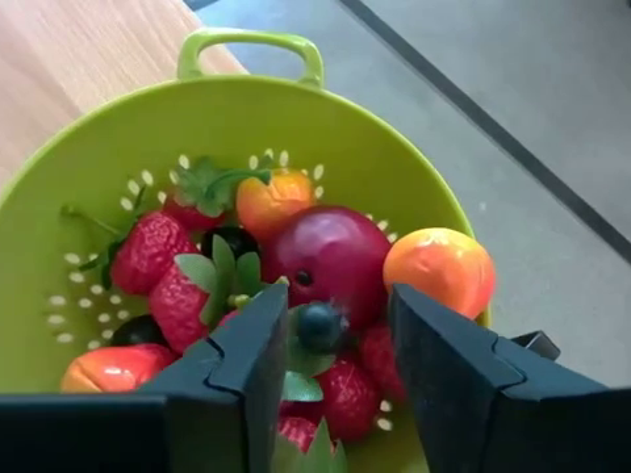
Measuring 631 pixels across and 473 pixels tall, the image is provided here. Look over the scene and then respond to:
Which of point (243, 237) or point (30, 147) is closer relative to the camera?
point (243, 237)

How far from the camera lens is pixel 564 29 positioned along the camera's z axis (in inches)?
71.76

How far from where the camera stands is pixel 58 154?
13.4cm

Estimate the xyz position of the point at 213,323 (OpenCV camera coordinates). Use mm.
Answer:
(-31, 26, 130)

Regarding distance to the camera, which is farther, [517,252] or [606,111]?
[606,111]

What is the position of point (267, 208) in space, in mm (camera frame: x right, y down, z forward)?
(-18, -10, 158)

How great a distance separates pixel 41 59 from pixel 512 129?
161.6cm

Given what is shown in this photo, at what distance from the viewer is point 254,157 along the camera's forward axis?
0.17 metres

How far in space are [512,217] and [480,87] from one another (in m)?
0.54

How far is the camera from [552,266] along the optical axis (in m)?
1.36

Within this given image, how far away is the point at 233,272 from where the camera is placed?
13.8cm

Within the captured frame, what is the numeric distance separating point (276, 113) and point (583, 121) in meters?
1.83

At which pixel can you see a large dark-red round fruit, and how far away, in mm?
(333, 254), 134 mm

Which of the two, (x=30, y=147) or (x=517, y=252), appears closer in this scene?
(x=30, y=147)

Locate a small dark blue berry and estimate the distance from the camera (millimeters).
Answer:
(320, 326), 119 millimeters

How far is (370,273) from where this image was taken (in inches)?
5.28

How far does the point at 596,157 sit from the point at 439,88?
618mm

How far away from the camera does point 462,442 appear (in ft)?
0.24

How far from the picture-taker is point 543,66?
1716 millimetres
